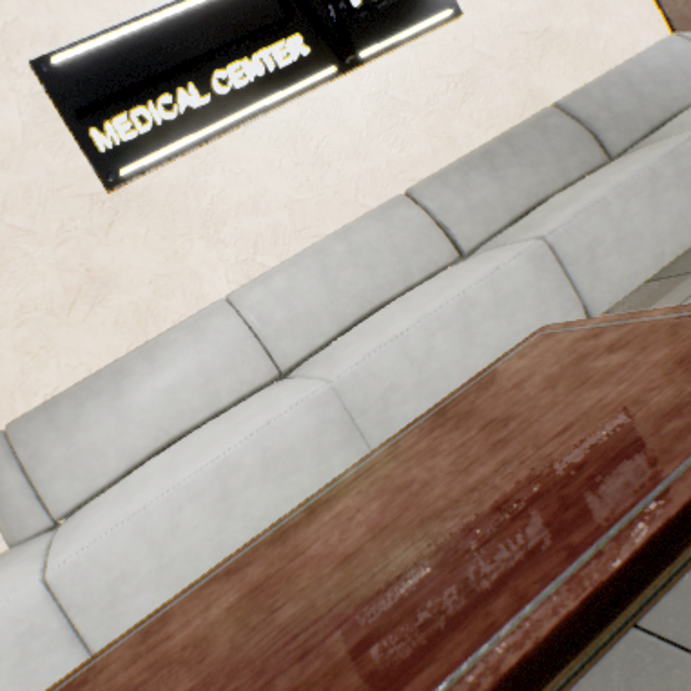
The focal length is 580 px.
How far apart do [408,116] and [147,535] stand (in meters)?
2.79

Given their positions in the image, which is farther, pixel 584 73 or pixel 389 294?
pixel 584 73

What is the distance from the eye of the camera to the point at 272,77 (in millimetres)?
3172

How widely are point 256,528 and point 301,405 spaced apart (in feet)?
1.57

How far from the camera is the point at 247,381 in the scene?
2749 mm

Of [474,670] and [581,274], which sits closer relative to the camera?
[474,670]

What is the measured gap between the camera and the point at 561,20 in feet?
13.2

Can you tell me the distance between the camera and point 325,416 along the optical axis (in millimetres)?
2246

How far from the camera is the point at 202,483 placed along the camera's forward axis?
2.05 metres

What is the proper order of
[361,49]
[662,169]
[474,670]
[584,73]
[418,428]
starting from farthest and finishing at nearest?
[584,73], [361,49], [662,169], [418,428], [474,670]

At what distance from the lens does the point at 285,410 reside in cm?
220

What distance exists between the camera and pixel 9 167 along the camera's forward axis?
2677 mm

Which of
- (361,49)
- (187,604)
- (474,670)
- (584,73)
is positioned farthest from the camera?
(584,73)

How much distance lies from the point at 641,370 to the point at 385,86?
2.90 meters

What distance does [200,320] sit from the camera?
2.82 meters

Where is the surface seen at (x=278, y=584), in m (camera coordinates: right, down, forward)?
(-0.13, 0.43, 1.05)

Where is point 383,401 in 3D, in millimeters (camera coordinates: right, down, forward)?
(136, 220, 2330)

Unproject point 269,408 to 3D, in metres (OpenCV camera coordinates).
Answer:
(-0.31, 0.25, 2.26)

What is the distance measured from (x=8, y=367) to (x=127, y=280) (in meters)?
0.71

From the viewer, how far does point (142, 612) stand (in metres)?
1.94

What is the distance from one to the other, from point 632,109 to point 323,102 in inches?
76.3

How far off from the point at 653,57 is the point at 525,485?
4125 mm

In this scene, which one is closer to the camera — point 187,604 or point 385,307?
point 187,604
